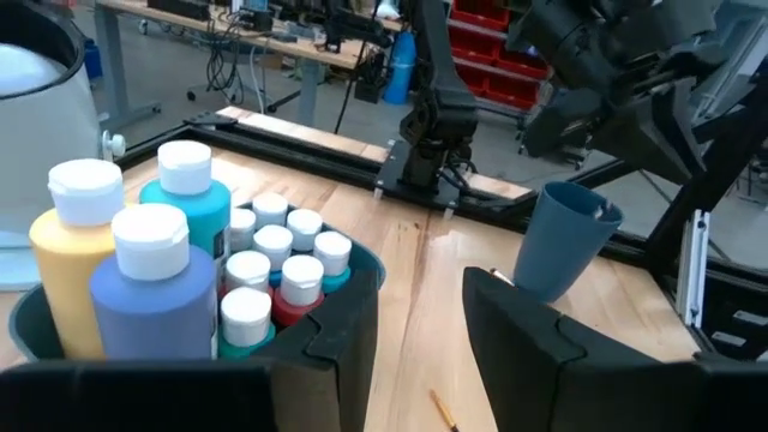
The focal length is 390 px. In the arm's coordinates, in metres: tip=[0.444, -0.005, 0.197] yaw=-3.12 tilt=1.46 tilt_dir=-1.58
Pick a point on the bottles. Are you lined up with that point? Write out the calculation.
Bottles: pixel (270, 245)
Where the gripper would land if lowered vertically: below the picture
Error right in the picture ≈ -0.071 m
Error up in the picture ≈ 0.143 m
Picture right, in the arm's axes = (cos(yaw), sin(yaw)) = (cos(-3.12), sin(-3.12)) = (-1.000, -0.022)
Picture up, in the arm's axes = (-sin(yaw), cos(yaw)) = (0.022, -1.000)
Move = error right × picture right + error up × picture up = -0.071 × (-1.000, -0.022) + 0.143 × (0.022, -1.000) = (0.074, -0.141) m
New position = tip + move = (0.444, -0.005) + (0.074, -0.141) = (0.518, -0.146) m
Distance to move = √(0.074² + (-0.141)²) = 0.159 m
Lined up (within 0.02 m)? 0.159 ≥ 0.02, so no
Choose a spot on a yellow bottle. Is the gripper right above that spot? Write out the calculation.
Yellow bottle: pixel (77, 240)
Where the gripper would land if lowered vertically: below the picture
Error right in the picture ≈ -0.142 m
Error up in the picture ≈ 0.063 m
Picture right, in the arm's axes = (cos(yaw), sin(yaw)) = (cos(-3.12), sin(-3.12)) = (-1.000, -0.022)
Picture up, in the arm's axes = (-sin(yaw), cos(yaw)) = (0.022, -1.000)
Move = error right × picture right + error up × picture up = -0.142 × (-1.000, -0.022) + 0.063 × (0.022, -1.000) = (0.143, -0.060) m
New position = tip + move = (0.444, -0.005) + (0.143, -0.060) = (0.587, -0.065) m
Distance to move = √(0.143² + (-0.060)²) = 0.155 m
Lined up (within 0.02 m)? 0.155 ≥ 0.02, so no
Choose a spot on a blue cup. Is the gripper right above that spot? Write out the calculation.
Blue cup: pixel (564, 240)
Where the gripper would land if lowered vertically: below the picture
Error right in the picture ≈ 0.197 m
Error up in the picture ≈ 0.253 m
Picture right, in the arm's axes = (cos(yaw), sin(yaw)) = (cos(-3.12), sin(-3.12)) = (-1.000, -0.022)
Picture up, in the arm's axes = (-sin(yaw), cos(yaw)) = (0.022, -1.000)
Move = error right × picture right + error up × picture up = 0.197 × (-1.000, -0.022) + 0.253 × (0.022, -1.000) = (-0.191, -0.257) m
New position = tip + move = (0.444, -0.005) + (-0.191, -0.257) = (0.253, -0.262) m
Distance to move = √((-0.191)² + (-0.257)²) = 0.320 m
Lined up (within 0.02 m)? 0.320 ≥ 0.02, so no
